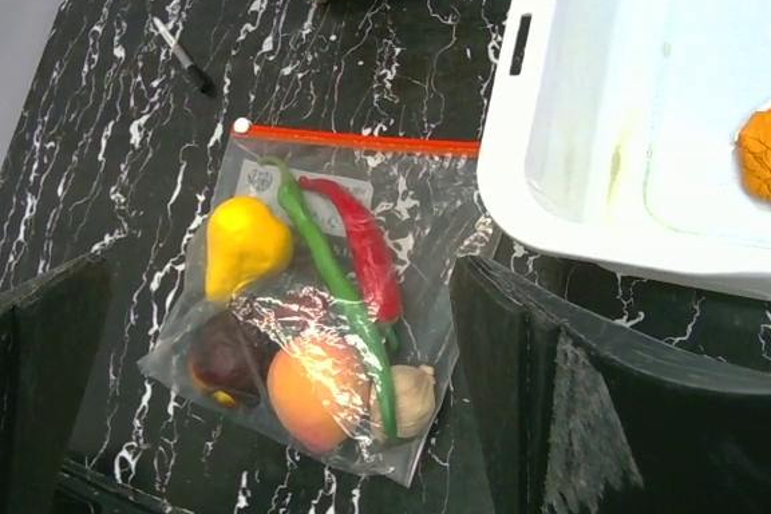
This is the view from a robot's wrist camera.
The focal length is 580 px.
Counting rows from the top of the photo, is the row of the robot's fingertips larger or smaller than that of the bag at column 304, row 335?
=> Smaller
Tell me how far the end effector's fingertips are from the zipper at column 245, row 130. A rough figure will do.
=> 16 in
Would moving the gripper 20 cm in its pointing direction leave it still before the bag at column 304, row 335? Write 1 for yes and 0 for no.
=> 0
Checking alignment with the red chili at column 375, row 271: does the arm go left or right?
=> Right
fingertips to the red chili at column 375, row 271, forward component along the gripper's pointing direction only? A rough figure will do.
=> 6 in
